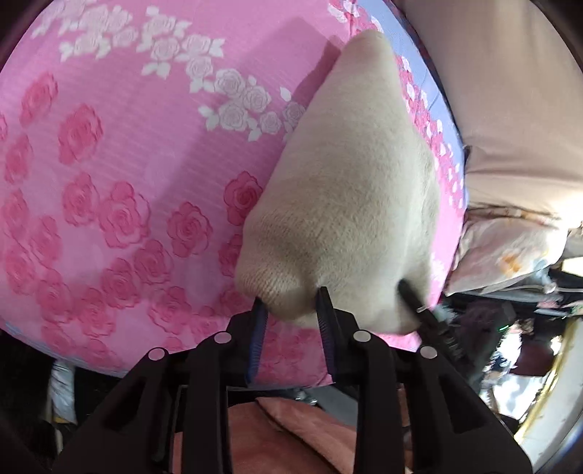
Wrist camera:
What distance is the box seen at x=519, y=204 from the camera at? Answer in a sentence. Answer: I don't see the box anywhere in the frame.
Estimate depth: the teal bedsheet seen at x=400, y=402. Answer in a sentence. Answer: I don't see a teal bedsheet.
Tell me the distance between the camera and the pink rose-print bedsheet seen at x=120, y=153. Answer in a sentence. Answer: The distance from the camera to the pink rose-print bedsheet seen at x=120, y=153 is 10.7 cm.
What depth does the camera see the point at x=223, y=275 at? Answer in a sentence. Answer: Relative to the camera, the point at x=223, y=275 sits at a depth of 17.0 cm.
